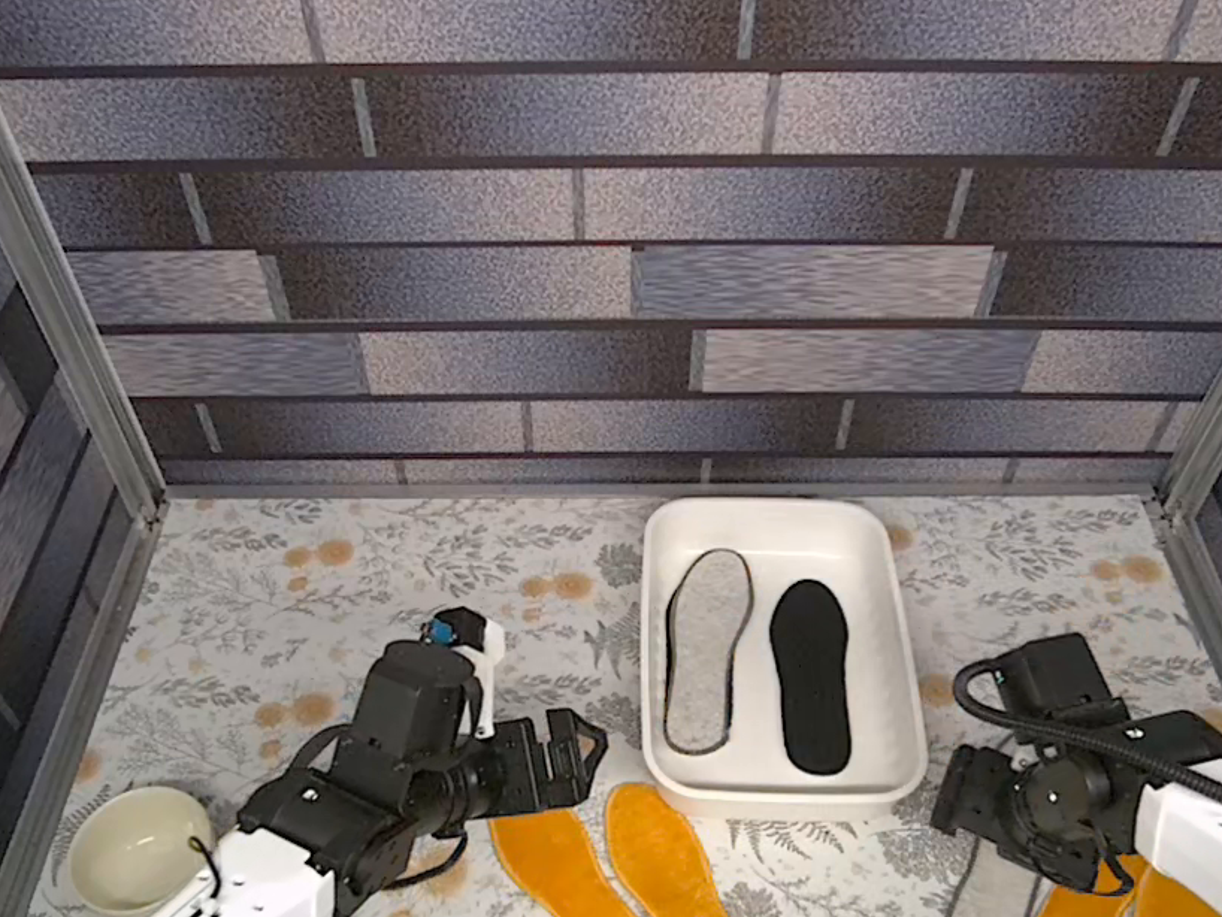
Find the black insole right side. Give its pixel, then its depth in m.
(814, 681), 1.046 m
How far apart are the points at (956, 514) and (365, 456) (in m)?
0.68
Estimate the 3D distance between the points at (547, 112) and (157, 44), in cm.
32.3
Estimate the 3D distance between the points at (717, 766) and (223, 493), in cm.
66.1
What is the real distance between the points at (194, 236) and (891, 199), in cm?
65.6
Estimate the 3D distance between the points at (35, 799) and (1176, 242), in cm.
122.5
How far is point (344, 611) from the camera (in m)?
1.13
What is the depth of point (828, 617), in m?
1.11
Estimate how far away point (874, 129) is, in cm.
95.7
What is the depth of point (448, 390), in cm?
117.3
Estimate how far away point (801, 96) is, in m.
0.94
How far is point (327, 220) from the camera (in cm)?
101.9
